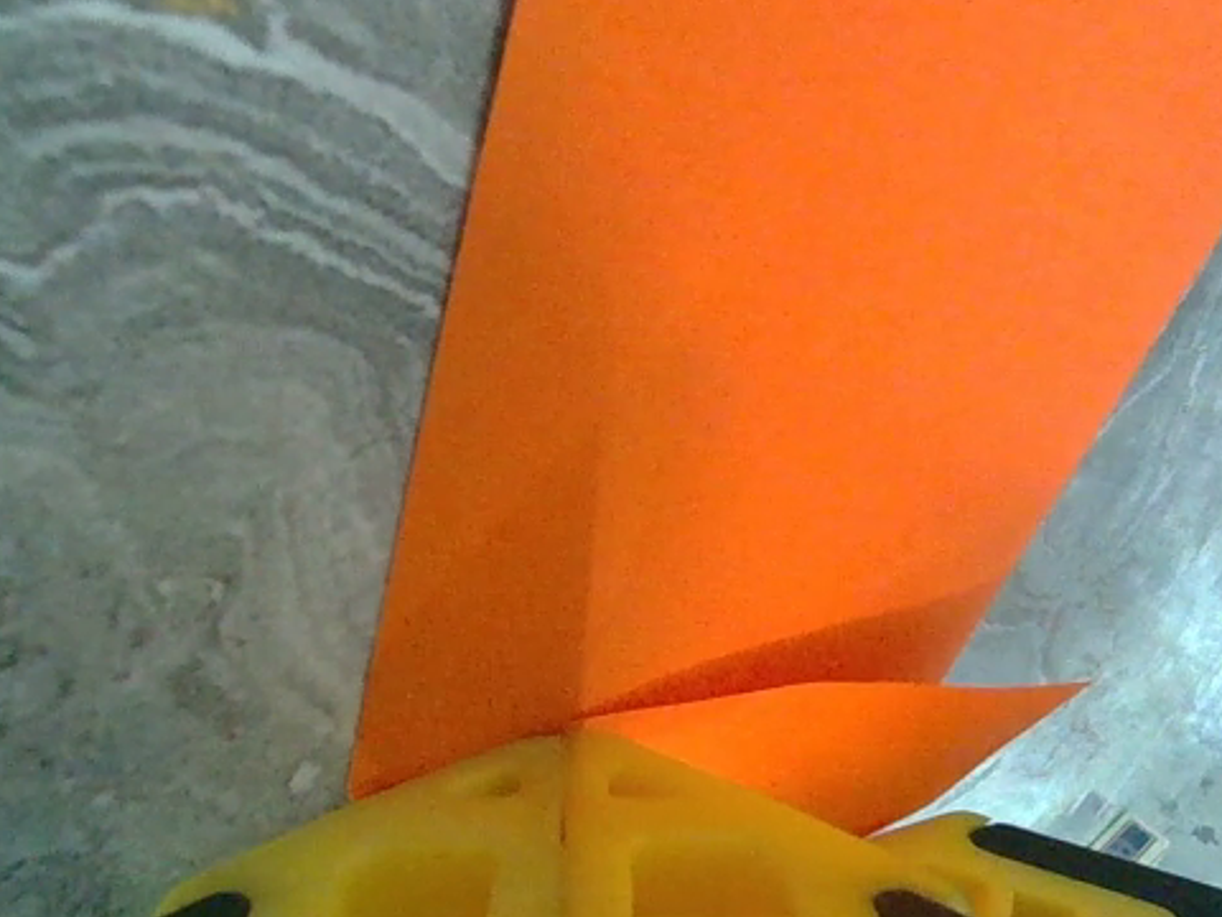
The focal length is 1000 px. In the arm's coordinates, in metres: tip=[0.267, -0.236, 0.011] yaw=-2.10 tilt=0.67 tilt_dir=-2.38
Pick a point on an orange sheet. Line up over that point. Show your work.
Orange sheet: pixel (892, 105)
Going straight down, the gripper lands at: (543, 779)
Error right in the image ≈ 0.031 m
Error up in the image ≈ 0.058 m
Image right, in the arm's axes = (cos(yaw), sin(yaw)) = (cos(-2.10), sin(-2.10)) = (-0.505, -0.863)
Image up, in the arm's axes = (-sin(yaw), cos(yaw)) = (0.863, -0.505)
Move = error right × image right + error up × image up = 0.031 × (-0.505, -0.863) + 0.058 × (0.863, -0.505) = (0.034, -0.056) m
Goal = tip + move = (0.267, -0.236) + (0.034, -0.056) = (0.301, -0.292) m
Length of the move = √(0.034² + (-0.056)²) = 0.066 m
Lined up before moving (within 0.02 m)? 0.066 ≥ 0.02, so no
